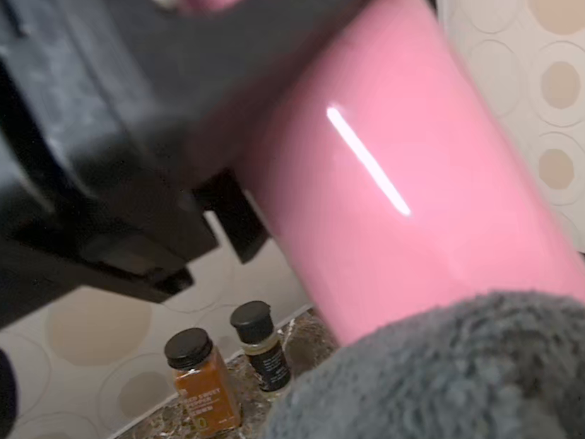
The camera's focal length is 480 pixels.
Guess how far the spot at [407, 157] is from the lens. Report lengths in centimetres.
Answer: about 9.2 centimetres
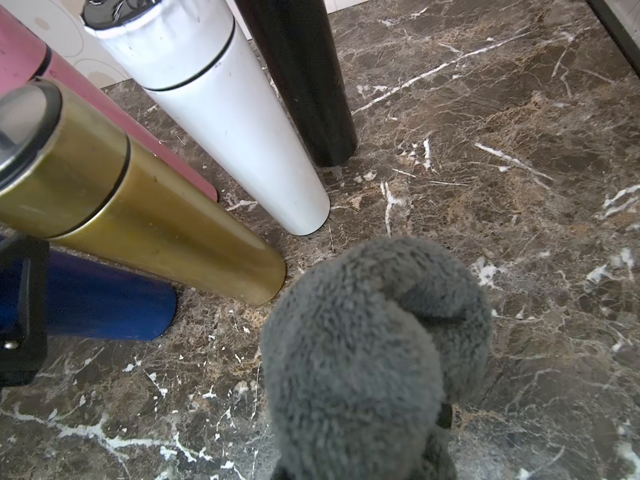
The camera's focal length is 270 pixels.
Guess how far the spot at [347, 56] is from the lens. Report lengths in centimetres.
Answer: about 40.1 centimetres
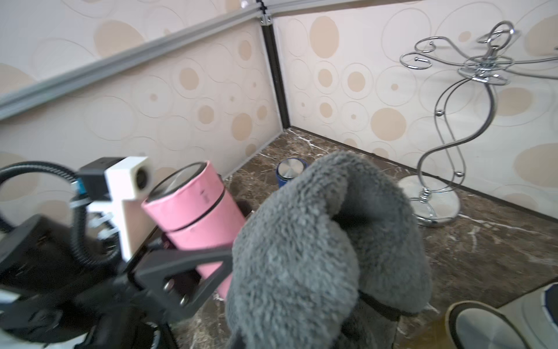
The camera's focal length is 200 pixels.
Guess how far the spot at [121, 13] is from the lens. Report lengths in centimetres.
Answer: about 43.5 centimetres
